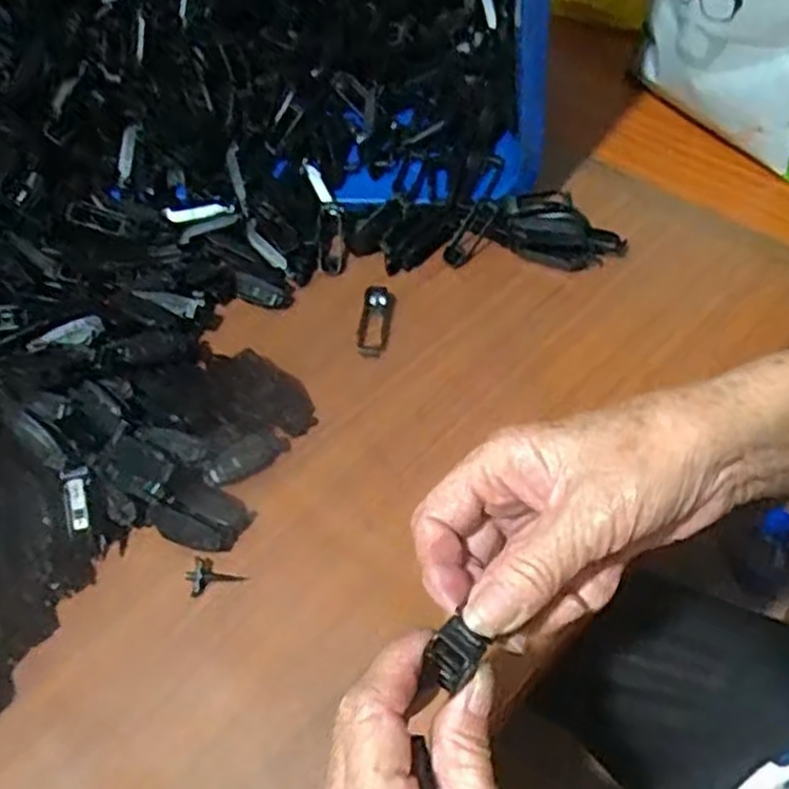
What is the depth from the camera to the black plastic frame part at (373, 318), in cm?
53.7
